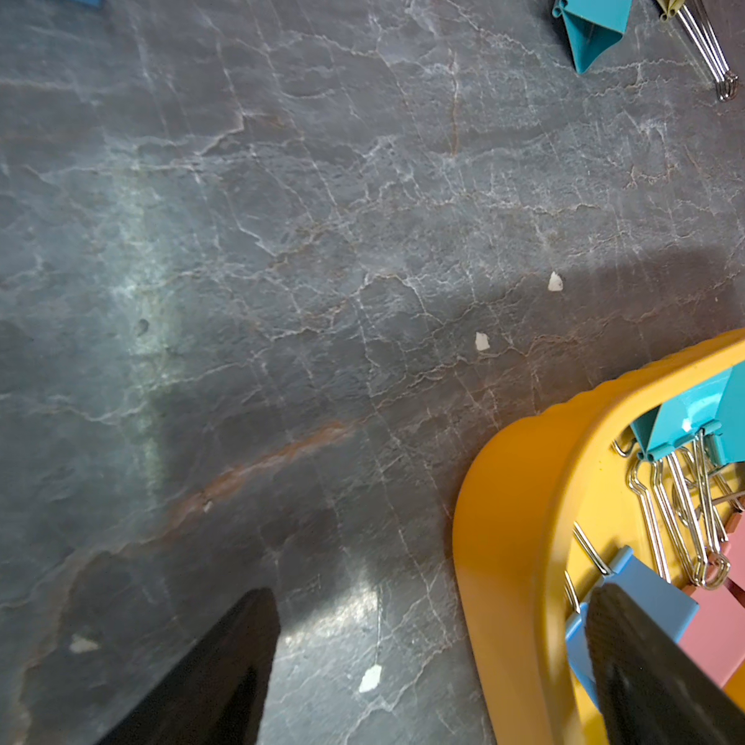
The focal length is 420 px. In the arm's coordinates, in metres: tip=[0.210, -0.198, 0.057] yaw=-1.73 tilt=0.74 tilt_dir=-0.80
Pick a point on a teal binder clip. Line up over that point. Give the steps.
Teal binder clip: at (596, 35)
Where the gripper would land: (362, 546)
Offset right in the picture: about 0.103 m
Offset up in the picture: about 0.202 m
Picture right, in the arm's axes = (cos(yaw), sin(yaw)) = (cos(-1.73), sin(-1.73)) = (-0.159, -0.987)
Picture up, in the arm's axes = (-sin(yaw), cos(yaw)) = (0.987, -0.159)
Move = offset right * picture right + offset up * picture up = 0.103 * (-0.159, -0.987) + 0.202 * (0.987, -0.159) = (0.183, -0.134) m
New position = tip + move = (0.210, -0.198) + (0.183, -0.134) = (0.393, -0.332) m
Length of the move = sqrt(0.183^2 + (-0.134)^2) = 0.227 m
Lined up before moving (within 0.02 m)? 0.227 >= 0.02, so no
